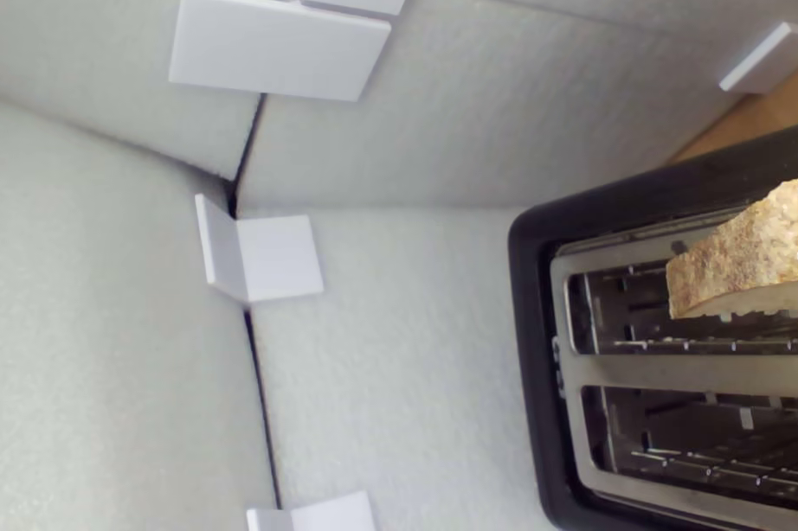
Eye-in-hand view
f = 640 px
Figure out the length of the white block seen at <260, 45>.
about 0.126 m
